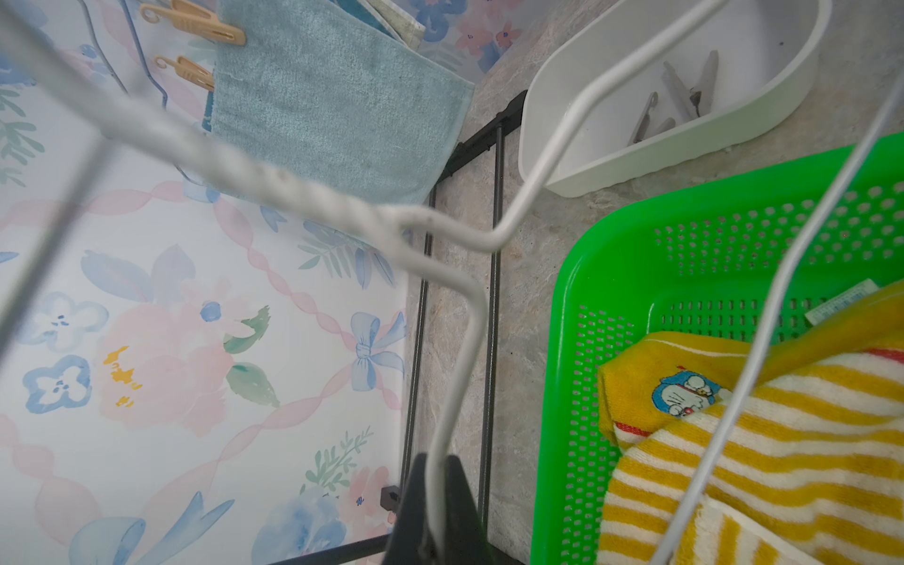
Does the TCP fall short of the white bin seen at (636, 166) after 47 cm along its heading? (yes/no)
No.
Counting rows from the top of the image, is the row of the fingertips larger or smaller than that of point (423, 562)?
The row number is smaller for the fingertips.
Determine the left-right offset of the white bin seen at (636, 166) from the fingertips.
Something like 18.2 cm right.
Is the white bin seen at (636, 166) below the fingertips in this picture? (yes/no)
No.
